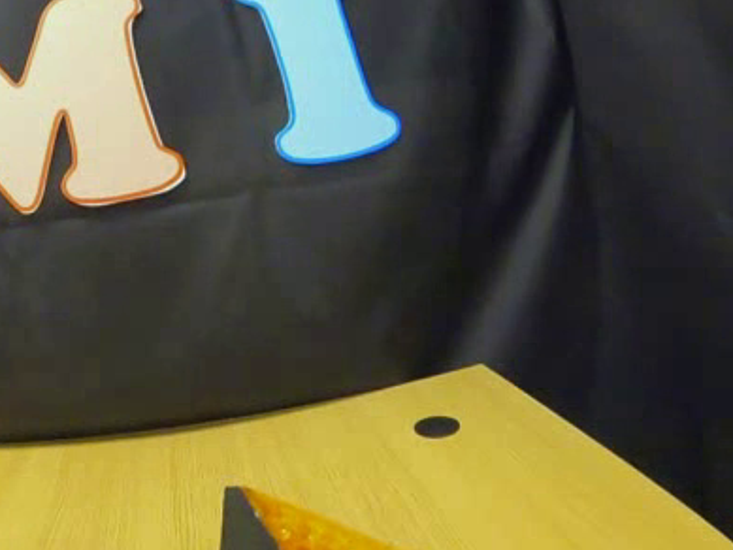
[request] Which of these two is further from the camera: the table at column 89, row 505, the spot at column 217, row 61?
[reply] The spot at column 217, row 61.
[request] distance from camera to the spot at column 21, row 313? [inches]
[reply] About 28.2 in.
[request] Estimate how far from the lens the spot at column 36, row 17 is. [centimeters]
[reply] About 69.6 cm.
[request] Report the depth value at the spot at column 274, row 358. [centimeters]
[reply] About 84.6 cm.
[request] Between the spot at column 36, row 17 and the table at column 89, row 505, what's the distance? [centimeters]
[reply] About 74.8 cm.
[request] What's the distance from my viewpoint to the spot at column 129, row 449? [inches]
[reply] About 29.6 in.
